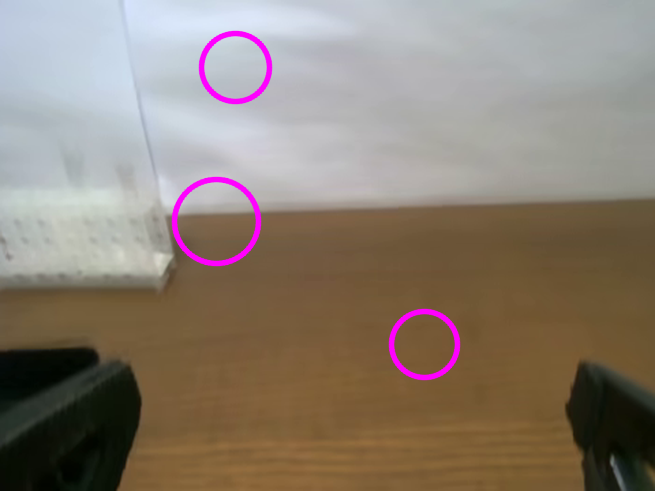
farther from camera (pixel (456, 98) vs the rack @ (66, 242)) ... Pixel (456, 98)
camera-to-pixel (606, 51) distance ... 0.531 m
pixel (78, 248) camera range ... 0.454 m
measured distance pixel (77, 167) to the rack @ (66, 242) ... 0.190 m
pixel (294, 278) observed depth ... 0.478 m
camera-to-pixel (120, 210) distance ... 0.435 m
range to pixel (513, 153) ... 0.596 m
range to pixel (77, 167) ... 0.598 m
